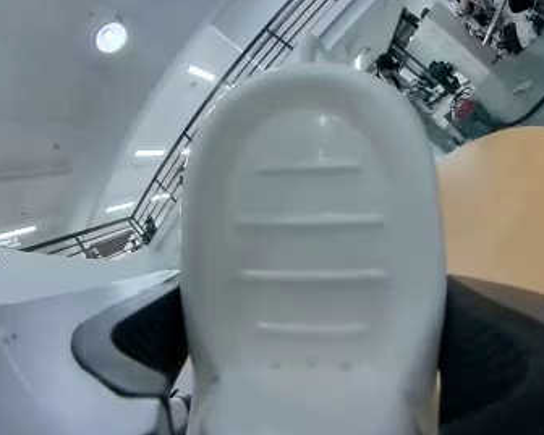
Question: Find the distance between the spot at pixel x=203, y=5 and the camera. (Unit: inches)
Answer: Estimated at 88.0 in.

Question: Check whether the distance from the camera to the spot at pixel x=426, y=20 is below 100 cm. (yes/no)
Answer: No

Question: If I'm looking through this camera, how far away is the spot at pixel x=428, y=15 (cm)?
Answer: Its depth is about 168.6 cm.

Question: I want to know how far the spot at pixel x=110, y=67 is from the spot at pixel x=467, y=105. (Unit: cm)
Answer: Approximately 350.9 cm.

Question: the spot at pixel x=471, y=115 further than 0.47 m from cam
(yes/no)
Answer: Yes

